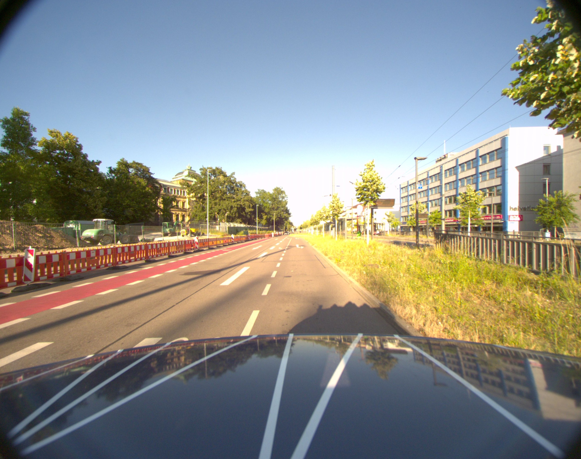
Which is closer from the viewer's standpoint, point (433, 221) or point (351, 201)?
point (351, 201)

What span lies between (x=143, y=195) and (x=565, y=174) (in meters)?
68.3

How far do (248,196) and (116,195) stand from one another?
35.0 metres

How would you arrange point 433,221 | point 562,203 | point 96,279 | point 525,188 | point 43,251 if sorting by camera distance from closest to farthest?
point 96,279 → point 43,251 → point 562,203 → point 525,188 → point 433,221

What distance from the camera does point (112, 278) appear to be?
324 inches

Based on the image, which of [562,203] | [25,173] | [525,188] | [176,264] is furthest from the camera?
[525,188]

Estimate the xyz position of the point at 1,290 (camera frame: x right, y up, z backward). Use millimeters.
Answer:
(-8470, -1719, -5945)

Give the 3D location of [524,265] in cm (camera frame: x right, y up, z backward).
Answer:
(595, -86, -522)

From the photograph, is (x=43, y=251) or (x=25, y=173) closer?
(x=43, y=251)

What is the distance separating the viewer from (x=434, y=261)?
7428mm

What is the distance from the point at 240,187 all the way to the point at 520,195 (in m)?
70.5

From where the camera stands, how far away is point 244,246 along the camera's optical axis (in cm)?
2399

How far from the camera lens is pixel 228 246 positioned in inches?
932

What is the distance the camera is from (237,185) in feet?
243

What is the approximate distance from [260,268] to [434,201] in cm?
6133

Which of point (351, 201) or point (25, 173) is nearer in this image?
point (351, 201)

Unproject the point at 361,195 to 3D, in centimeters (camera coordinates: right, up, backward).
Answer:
(440, 227, -1285)

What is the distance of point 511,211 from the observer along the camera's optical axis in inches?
1409

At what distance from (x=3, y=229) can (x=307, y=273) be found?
2096cm

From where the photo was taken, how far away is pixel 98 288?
22.3 ft

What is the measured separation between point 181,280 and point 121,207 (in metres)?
41.3

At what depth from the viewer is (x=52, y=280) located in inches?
286

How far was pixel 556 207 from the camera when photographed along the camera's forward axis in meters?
26.0
